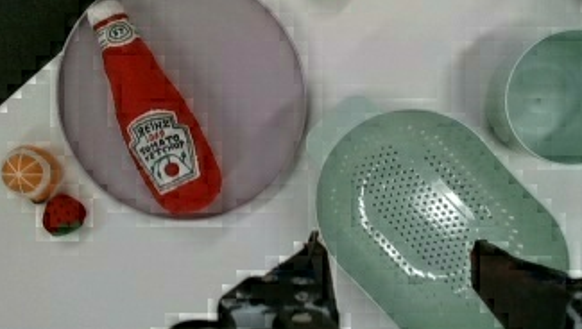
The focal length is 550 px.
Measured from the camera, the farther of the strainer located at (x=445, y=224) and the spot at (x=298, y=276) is the strainer located at (x=445, y=224).
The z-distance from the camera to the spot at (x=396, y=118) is 51.4 cm.
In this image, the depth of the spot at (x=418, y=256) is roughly 52.6 cm.
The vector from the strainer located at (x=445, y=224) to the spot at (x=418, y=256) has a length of 4.0 cm.
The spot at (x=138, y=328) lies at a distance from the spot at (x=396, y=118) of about 33.2 cm.
